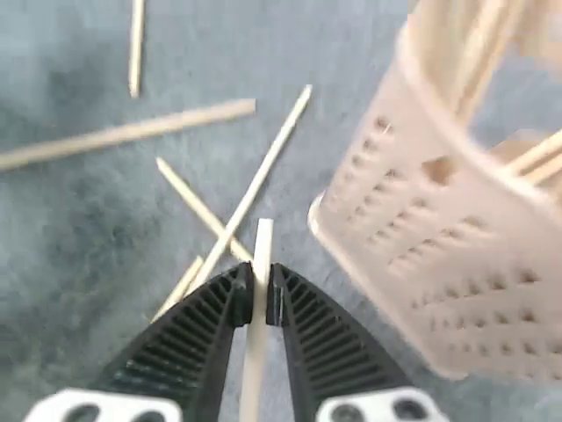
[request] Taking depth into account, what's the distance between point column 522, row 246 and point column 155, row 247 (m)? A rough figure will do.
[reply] 0.20 m
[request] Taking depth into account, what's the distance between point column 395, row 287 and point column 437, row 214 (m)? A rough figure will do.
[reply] 0.09 m
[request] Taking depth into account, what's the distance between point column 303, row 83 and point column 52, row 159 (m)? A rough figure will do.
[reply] 0.18 m
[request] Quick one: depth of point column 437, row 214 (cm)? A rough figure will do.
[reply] 15 cm
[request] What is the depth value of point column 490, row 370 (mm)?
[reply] 193 mm
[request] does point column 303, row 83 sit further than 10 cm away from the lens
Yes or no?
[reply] yes
